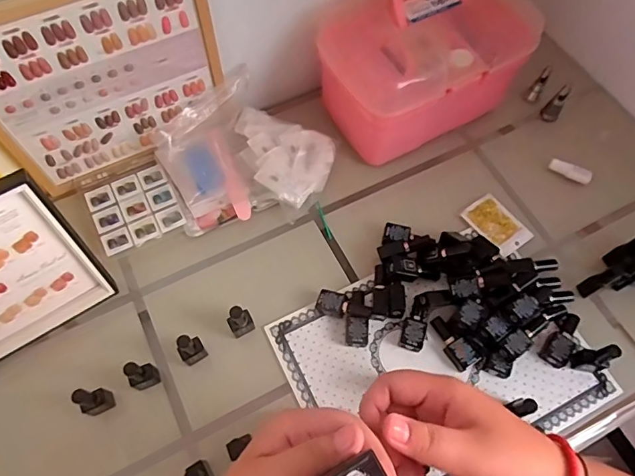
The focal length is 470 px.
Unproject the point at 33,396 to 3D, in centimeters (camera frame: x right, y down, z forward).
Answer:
(-37.9, 21.2, 62.1)

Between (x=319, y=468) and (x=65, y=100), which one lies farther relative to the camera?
(x=65, y=100)

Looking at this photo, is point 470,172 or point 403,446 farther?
point 470,172

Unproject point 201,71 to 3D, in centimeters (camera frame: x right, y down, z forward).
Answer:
(-17.2, -24.8, 70.0)

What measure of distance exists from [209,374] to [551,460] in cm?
46.3

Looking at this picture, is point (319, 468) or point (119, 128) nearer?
point (319, 468)

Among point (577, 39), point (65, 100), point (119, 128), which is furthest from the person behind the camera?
point (577, 39)

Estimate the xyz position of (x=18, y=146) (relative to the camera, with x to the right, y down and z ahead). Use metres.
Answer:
(-0.416, -0.128, 0.647)

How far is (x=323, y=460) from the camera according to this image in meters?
0.264

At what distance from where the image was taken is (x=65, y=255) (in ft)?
2.027

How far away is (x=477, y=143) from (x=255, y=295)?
1.529 ft

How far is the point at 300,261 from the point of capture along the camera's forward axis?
2.394ft

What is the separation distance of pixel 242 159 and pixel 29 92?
0.310 meters

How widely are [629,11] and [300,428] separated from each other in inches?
33.16

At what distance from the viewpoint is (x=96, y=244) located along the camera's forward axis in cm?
71.1

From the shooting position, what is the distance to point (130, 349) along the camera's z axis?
26.19 inches

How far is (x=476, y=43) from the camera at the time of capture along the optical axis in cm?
83.6

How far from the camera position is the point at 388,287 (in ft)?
2.213

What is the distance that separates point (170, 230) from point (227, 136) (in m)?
0.180

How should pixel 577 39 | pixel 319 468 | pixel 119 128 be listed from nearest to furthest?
pixel 319 468, pixel 119 128, pixel 577 39

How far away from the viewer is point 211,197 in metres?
0.738

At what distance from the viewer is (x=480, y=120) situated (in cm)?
83.0

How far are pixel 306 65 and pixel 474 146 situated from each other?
33.4cm
